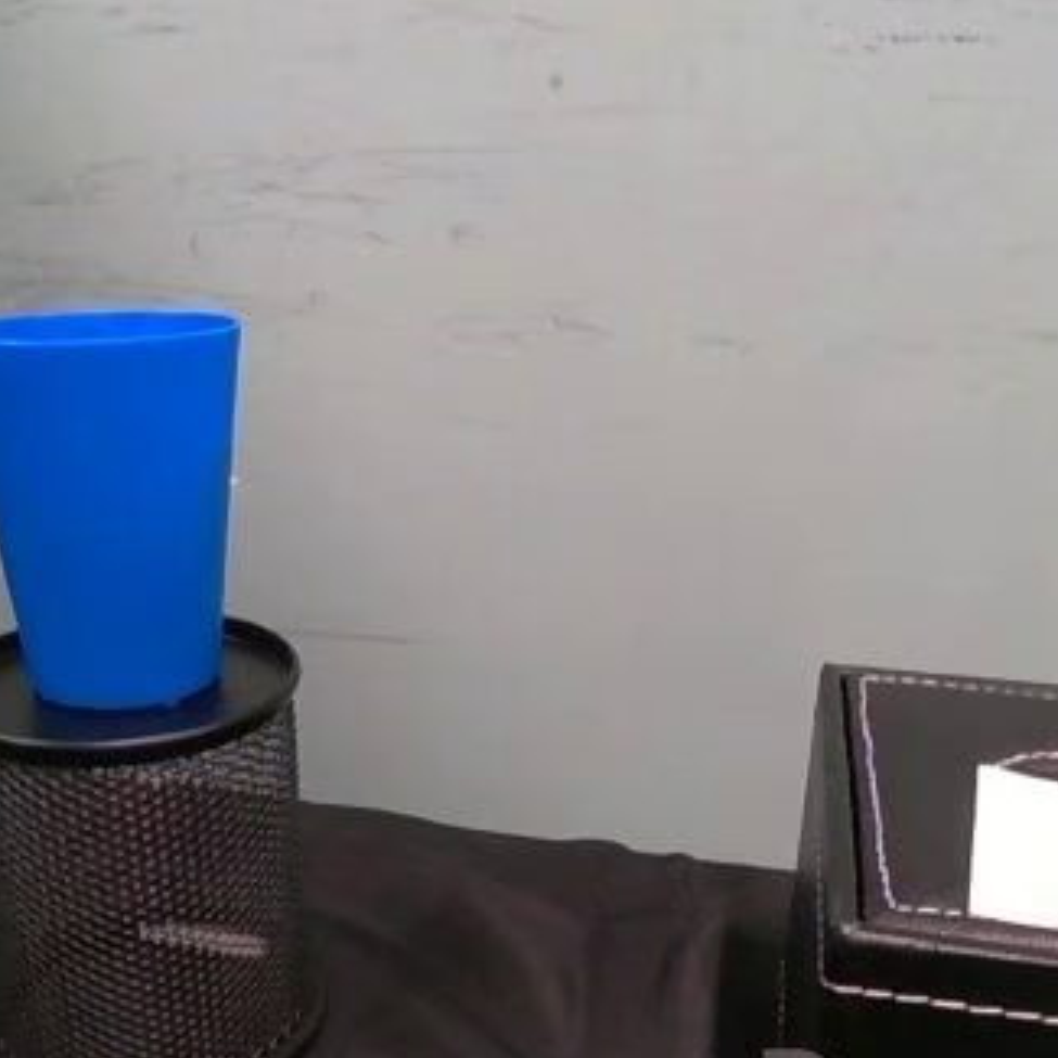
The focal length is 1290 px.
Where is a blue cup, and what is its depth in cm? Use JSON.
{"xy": [99, 411], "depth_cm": 25.3}
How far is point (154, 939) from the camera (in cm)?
28.0
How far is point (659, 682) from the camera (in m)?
0.711
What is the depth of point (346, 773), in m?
0.785
